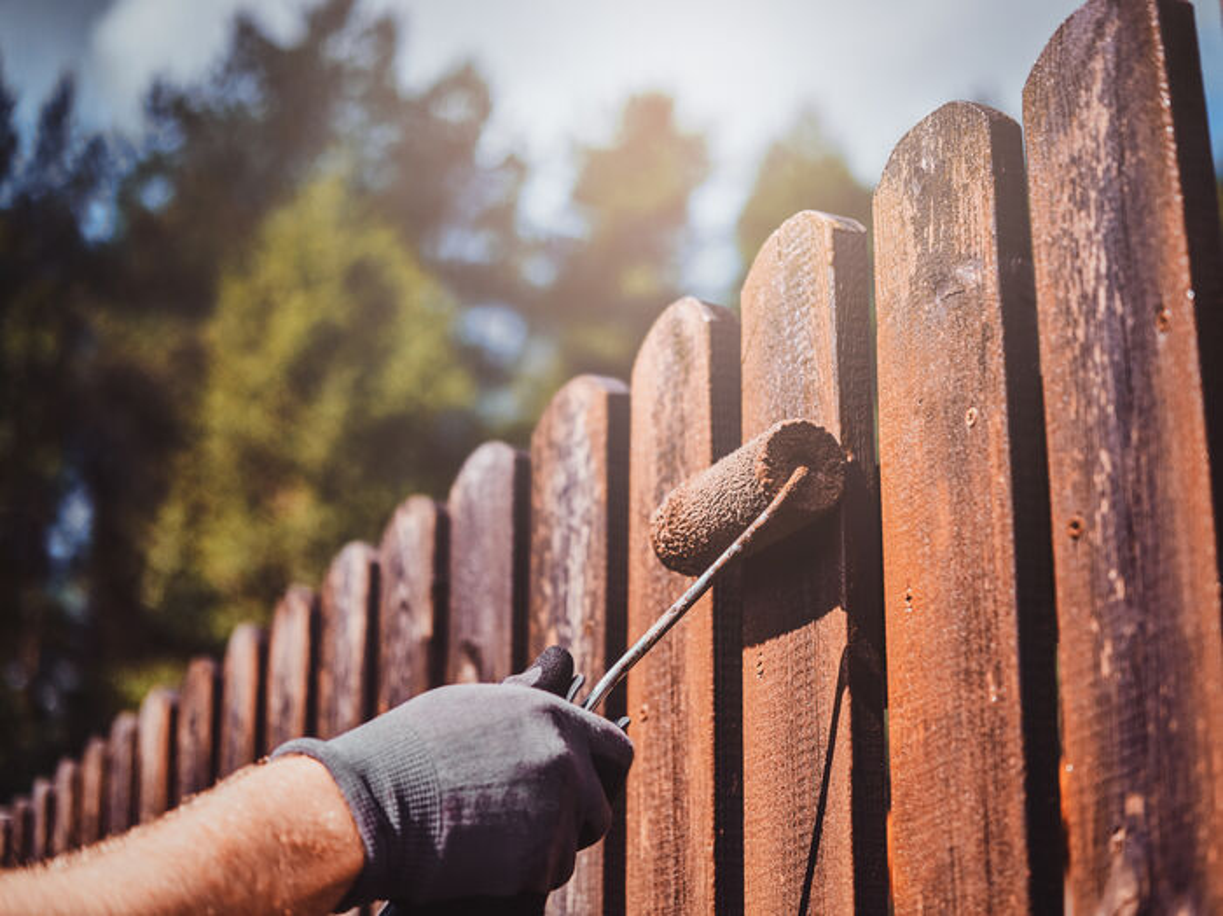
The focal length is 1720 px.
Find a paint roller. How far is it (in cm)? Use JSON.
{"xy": [734, 518], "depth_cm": 89.0}
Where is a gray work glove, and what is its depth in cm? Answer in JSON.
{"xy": [476, 789], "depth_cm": 78.7}
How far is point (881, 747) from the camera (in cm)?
85.3
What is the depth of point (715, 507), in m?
0.901
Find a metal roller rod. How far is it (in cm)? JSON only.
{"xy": [690, 595], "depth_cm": 89.4}
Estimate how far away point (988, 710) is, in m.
0.778
